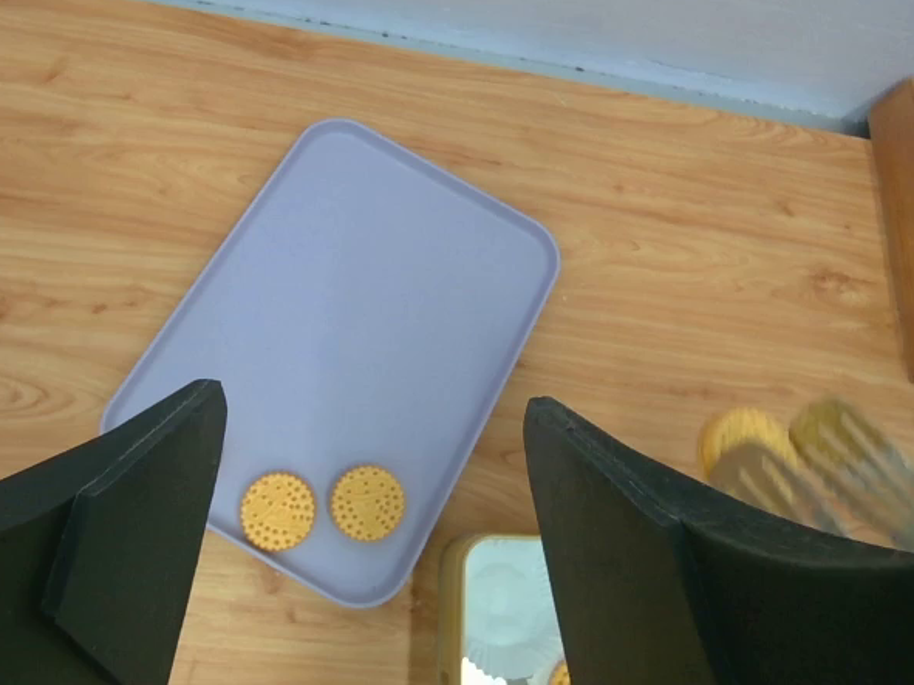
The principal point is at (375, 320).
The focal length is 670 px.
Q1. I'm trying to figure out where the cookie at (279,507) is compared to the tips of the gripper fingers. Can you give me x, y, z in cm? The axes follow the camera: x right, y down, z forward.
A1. -6.0, 10.0, 27.2

